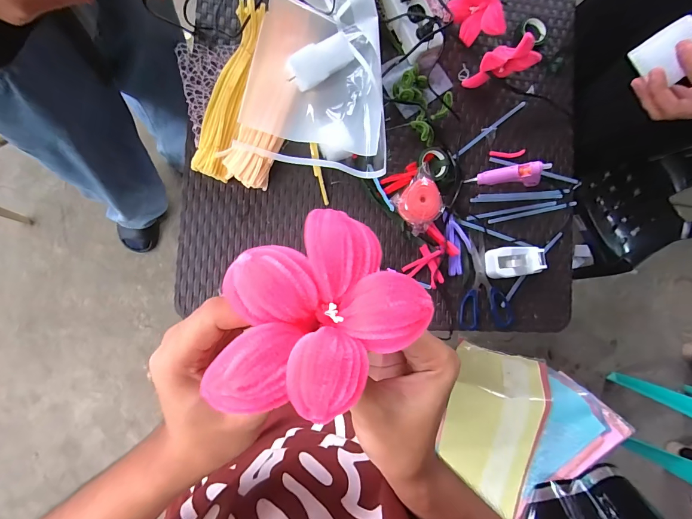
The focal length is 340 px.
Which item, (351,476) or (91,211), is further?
(91,211)

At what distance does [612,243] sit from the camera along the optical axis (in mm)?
1065

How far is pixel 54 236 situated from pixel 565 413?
173.9 cm

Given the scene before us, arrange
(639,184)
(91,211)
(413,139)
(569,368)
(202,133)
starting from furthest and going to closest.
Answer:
(569,368) > (91,211) > (639,184) > (413,139) > (202,133)

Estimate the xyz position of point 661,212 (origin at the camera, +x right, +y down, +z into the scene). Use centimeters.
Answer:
(102.7, -15.2, 109.8)

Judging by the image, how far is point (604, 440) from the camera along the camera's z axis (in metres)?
0.97

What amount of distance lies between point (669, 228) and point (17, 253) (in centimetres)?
217.7

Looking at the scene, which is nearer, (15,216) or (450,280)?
(450,280)

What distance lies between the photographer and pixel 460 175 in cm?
63.7

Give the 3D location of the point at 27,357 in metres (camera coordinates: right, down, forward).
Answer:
(-1.066, 0.327, 1.132)

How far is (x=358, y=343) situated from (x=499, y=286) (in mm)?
564

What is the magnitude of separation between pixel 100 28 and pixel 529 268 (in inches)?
30.92

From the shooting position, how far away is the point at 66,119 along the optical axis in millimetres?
512

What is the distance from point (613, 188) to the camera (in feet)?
3.61

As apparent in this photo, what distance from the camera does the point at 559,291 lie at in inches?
26.15

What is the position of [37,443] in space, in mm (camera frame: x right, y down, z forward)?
(-1053, 627, 1152)

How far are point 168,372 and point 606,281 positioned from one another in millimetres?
1851

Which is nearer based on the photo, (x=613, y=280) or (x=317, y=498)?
(x=317, y=498)

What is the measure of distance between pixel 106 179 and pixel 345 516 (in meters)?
0.73

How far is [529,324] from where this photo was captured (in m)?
0.65

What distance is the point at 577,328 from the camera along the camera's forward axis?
54.39 inches

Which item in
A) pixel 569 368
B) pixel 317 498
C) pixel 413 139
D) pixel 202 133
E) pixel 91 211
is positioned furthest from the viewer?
pixel 569 368

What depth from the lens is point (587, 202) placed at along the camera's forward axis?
1.04 metres
